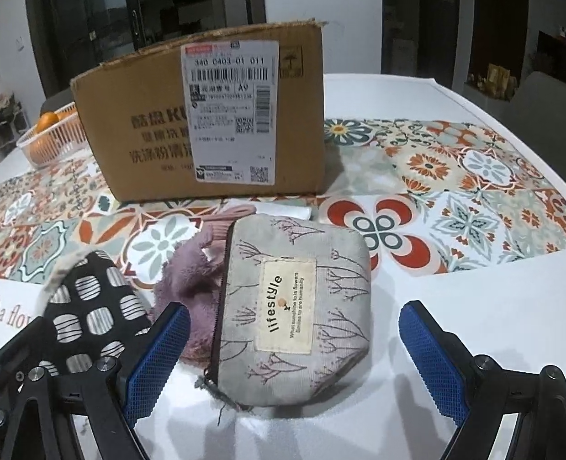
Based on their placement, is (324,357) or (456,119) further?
(456,119)

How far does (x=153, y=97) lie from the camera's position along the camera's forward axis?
0.639 feet

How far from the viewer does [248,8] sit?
110.9 centimetres

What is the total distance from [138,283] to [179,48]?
0.184 m

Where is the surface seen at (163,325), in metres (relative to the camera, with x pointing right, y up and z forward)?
(-0.044, -0.036, 0.094)

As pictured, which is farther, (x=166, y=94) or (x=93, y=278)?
(x=166, y=94)

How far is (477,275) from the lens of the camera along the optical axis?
0.178 metres

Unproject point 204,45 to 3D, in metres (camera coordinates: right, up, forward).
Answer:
(-0.058, 0.132, 0.166)

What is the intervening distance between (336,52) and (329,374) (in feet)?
4.884

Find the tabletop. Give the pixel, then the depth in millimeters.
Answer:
(518,320), 143 millimeters

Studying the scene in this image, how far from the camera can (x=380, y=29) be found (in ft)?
3.629

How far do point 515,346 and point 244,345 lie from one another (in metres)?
0.178

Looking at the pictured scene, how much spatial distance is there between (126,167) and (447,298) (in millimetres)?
302

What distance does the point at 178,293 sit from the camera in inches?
6.85

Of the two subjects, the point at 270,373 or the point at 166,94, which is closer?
the point at 270,373

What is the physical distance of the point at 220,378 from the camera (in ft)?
0.401

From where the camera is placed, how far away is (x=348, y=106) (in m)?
0.430

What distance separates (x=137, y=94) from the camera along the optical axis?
193 millimetres

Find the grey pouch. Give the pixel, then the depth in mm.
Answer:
[294,307], 132 mm
